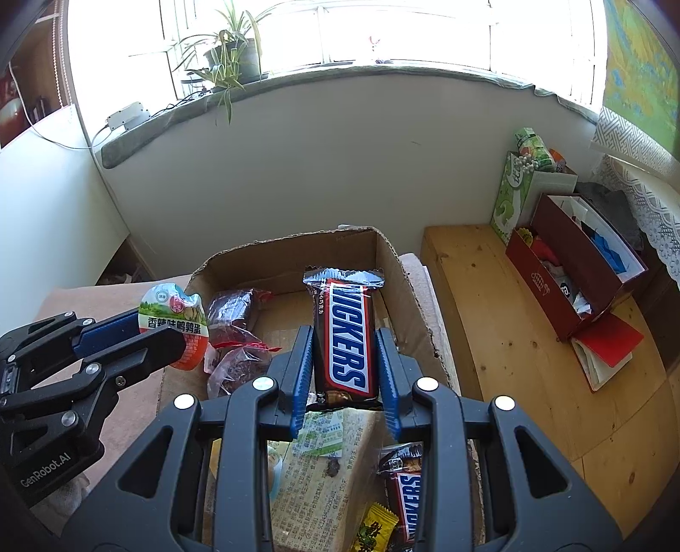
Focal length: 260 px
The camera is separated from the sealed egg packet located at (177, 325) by 11 centimetres.
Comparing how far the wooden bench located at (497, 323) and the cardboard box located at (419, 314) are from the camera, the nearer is the cardboard box.
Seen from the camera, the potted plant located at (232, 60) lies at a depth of 31 centimetres.
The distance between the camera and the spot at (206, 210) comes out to 63 centimetres.
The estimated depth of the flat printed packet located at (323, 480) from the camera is 11 centimetres.
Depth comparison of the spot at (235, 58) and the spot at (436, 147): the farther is the spot at (436, 147).
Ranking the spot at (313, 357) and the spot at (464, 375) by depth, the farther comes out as the spot at (464, 375).
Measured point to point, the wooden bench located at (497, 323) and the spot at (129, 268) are 114 centimetres apart.
